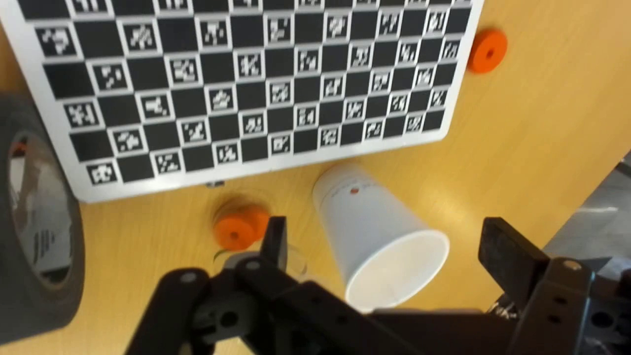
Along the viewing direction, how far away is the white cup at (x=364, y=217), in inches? ~10.6 inches
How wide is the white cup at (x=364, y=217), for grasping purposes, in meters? ~0.073 meters
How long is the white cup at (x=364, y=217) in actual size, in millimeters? ~116 millimeters
